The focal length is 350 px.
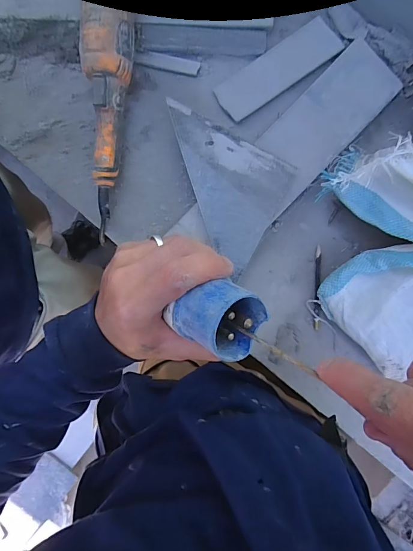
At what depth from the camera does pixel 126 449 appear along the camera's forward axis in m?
0.348

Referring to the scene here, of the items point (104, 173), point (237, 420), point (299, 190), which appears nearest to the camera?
point (237, 420)

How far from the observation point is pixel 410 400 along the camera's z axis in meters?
0.139

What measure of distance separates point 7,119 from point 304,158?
41.2cm

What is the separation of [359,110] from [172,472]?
500 mm

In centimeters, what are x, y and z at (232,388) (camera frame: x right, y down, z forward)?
(3.2, 13.9, 43.6)

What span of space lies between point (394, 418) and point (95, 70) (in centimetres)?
46.3

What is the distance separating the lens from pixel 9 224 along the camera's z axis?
0.455 metres

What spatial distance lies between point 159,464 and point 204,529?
8.6cm

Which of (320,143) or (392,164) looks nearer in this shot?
(392,164)

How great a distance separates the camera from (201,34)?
470 millimetres

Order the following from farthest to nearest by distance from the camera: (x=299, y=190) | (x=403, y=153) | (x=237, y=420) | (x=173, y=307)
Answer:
(x=299, y=190) > (x=403, y=153) > (x=237, y=420) > (x=173, y=307)

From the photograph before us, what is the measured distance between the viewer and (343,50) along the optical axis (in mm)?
483

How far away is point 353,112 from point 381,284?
0.782ft

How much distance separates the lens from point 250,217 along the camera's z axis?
475 mm

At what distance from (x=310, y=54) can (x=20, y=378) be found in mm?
523

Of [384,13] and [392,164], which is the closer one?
[392,164]

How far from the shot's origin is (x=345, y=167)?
0.453 metres

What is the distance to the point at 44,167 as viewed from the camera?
1.605ft

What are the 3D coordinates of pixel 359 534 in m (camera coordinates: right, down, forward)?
(0.109, 0.183, 0.250)

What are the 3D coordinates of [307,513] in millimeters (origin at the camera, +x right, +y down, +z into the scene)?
(72, 169, 252)

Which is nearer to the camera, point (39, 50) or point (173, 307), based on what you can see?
point (173, 307)

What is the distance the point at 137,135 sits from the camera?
19.50 inches
